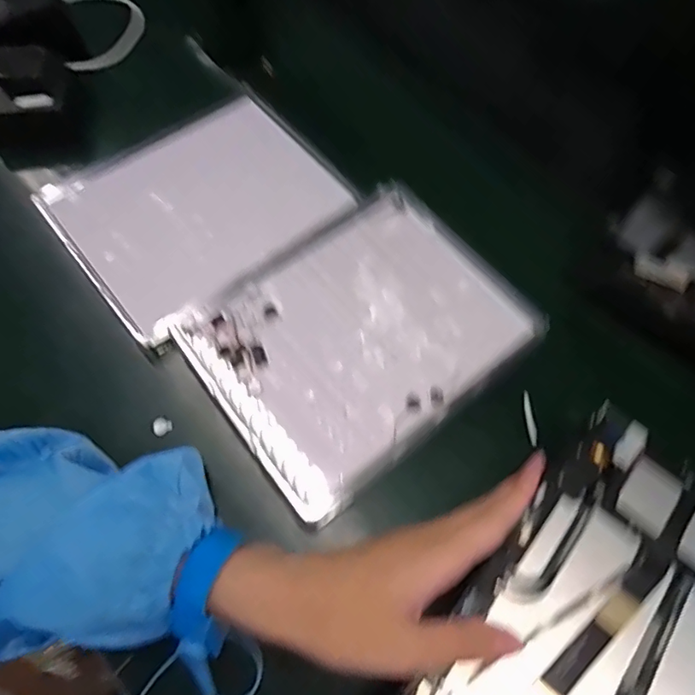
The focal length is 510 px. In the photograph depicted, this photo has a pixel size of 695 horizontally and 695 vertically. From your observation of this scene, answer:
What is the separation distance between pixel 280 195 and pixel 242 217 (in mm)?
39

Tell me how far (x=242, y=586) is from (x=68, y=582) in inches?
3.46

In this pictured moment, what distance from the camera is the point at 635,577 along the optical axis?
274 mm

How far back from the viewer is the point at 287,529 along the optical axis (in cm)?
33.3

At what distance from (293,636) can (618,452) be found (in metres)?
0.211

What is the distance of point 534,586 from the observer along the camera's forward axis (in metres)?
0.271

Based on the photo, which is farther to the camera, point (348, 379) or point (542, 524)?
point (348, 379)

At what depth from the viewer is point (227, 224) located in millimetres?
441

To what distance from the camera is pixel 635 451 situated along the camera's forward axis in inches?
11.91

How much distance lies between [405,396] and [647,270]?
0.218 meters

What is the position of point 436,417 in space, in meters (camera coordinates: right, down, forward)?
(0.059, 0.046, 0.337)

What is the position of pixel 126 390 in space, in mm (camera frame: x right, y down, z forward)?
(-181, 35, 422)

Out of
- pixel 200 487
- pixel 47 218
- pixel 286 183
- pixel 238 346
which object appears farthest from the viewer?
pixel 286 183

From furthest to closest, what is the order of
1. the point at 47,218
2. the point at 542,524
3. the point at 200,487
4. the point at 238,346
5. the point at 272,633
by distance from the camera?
1. the point at 47,218
2. the point at 238,346
3. the point at 200,487
4. the point at 542,524
5. the point at 272,633

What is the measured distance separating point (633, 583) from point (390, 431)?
15.6 cm

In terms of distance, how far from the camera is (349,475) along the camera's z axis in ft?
1.043

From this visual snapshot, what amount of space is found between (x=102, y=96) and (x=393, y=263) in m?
0.313

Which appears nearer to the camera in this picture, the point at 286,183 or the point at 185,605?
the point at 185,605

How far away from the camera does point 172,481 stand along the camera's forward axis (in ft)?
0.987

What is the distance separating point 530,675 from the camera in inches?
10.07

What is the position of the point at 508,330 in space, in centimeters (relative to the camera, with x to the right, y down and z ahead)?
(11.2, -1.2, 35.5)

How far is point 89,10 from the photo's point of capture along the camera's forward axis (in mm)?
512

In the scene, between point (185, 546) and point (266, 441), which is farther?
point (266, 441)
